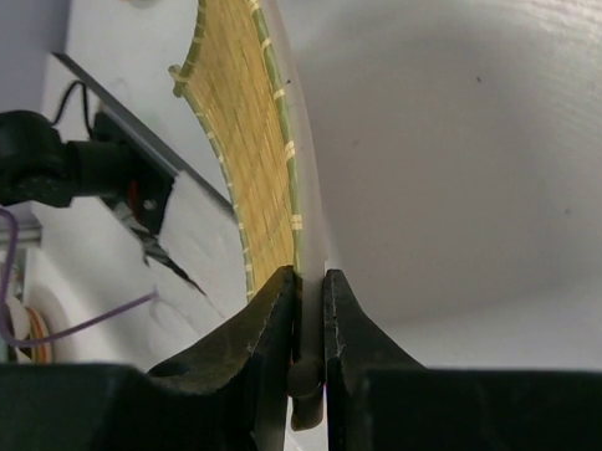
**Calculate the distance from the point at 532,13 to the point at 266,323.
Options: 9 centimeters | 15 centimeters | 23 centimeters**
23 centimeters

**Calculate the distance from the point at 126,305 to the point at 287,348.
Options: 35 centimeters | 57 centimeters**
57 centimeters

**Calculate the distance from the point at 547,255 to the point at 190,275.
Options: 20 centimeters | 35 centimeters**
35 centimeters

